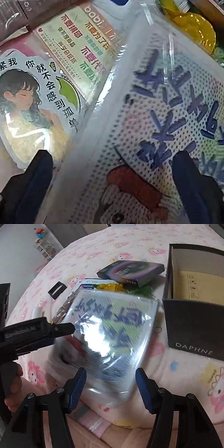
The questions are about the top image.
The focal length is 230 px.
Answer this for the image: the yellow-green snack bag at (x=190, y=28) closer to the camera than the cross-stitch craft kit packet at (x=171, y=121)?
No.

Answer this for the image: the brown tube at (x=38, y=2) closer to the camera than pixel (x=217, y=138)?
Yes.

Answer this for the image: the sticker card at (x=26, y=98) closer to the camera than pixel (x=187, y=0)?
Yes.

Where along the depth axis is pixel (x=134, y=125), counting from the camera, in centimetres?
13.7 centimetres.

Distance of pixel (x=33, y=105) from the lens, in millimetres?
144 millimetres.

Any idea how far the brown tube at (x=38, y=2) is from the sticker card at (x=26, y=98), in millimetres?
67 millimetres.

